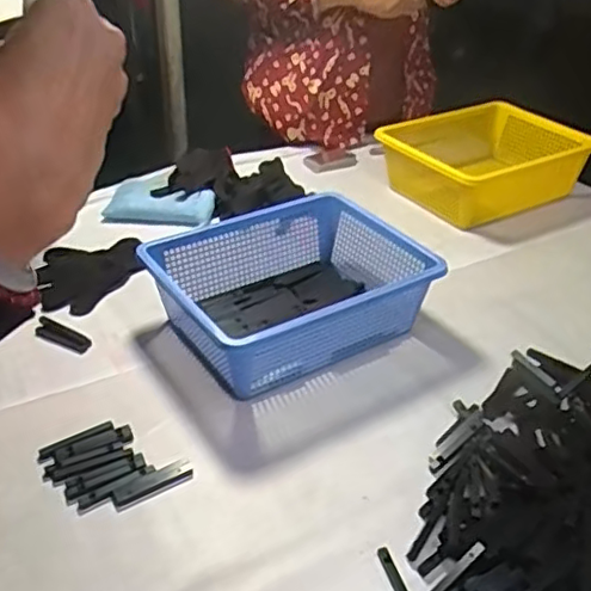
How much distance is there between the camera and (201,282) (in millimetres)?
957

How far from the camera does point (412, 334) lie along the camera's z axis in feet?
2.969

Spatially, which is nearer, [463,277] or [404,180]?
[463,277]

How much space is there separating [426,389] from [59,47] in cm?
61.9

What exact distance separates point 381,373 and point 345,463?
155 millimetres

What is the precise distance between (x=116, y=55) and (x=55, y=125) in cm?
5.4

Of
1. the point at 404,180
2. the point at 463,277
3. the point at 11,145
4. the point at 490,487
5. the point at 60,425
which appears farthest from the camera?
the point at 404,180

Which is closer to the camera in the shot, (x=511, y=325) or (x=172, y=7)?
(x=511, y=325)

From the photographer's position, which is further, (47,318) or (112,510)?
(47,318)

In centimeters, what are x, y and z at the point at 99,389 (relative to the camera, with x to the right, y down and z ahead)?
(-22.1, 10.7, 80.1)

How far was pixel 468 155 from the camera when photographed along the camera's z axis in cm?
146.9

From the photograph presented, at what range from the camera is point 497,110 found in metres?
1.416

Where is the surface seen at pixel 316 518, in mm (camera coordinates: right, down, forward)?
(20, 207, 660)

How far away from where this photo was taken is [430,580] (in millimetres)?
602

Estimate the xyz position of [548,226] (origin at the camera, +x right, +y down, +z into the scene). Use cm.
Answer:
(43.2, -11.8, 120.9)

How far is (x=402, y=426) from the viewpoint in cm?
76.4

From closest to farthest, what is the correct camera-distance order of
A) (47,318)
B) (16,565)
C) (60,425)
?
(16,565) < (60,425) < (47,318)

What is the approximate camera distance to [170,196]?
1.184 m

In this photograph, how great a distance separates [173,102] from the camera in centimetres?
132.6

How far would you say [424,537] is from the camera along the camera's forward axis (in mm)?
637

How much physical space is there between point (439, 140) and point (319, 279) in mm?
574

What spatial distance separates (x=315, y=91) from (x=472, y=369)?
0.779 m

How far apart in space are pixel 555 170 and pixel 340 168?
40.3 centimetres
